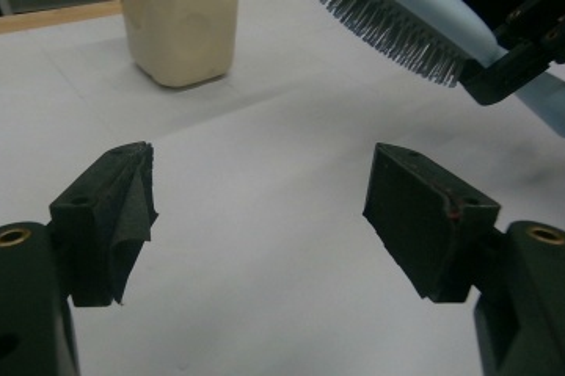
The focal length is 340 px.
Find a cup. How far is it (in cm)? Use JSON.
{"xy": [181, 39], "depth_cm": 26.9}
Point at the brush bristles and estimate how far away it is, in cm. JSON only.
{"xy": [402, 36], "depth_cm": 21.0}
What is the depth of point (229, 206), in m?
0.22
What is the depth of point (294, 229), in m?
0.21
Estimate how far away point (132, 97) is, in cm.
29.5
